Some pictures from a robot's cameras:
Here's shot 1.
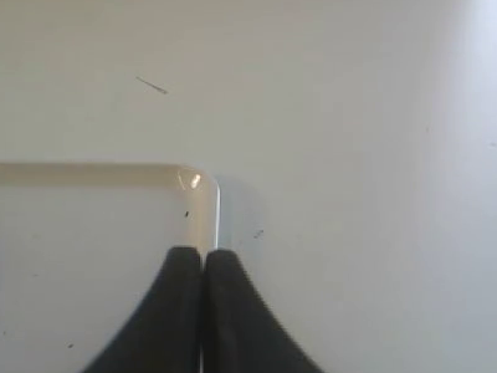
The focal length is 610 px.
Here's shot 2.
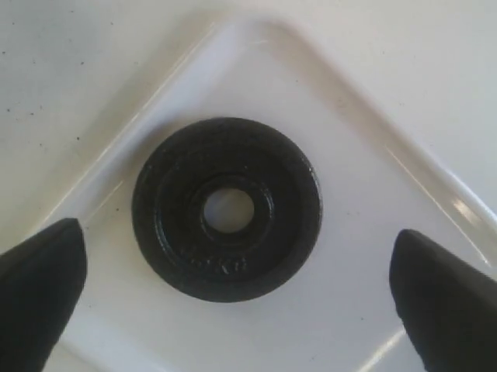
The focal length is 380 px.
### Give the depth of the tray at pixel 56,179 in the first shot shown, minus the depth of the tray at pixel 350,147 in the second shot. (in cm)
20.1 cm

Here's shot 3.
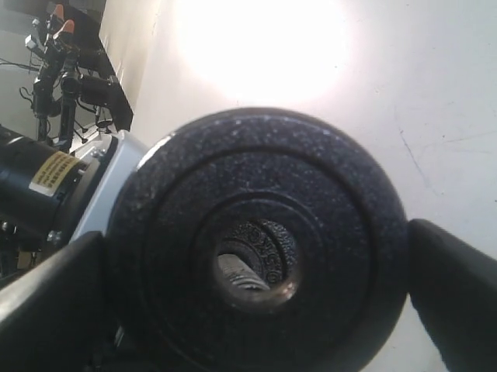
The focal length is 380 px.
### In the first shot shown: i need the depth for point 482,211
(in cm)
roughly 37.1 cm

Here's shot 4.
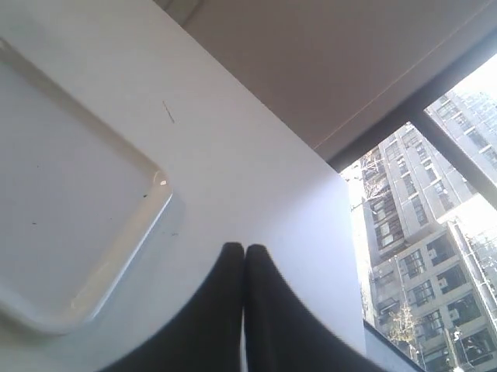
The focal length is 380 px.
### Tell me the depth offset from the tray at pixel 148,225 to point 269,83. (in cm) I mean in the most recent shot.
roughly 58.4 cm

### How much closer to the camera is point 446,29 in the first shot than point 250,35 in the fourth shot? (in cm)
30.0 cm

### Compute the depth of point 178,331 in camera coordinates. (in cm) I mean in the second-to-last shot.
roughly 9.8 cm

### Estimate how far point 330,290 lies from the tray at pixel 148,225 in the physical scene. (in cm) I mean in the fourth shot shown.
roughly 24.2 cm

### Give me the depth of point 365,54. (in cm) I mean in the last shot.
roughly 85.7 cm

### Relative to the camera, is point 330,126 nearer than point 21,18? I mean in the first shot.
yep

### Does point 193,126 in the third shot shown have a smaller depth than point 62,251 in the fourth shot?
yep

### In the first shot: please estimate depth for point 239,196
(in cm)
roughly 37.8 cm

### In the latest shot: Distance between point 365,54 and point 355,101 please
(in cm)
roughly 11.4 cm

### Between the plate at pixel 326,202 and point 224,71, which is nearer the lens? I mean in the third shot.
the plate at pixel 326,202

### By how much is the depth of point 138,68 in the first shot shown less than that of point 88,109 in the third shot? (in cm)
97.7 cm

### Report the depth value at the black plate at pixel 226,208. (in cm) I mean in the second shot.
roughly 17.9 cm

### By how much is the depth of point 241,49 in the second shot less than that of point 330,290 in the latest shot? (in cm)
28.4 cm

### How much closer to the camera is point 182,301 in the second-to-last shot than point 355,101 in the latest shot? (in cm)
82.5 cm

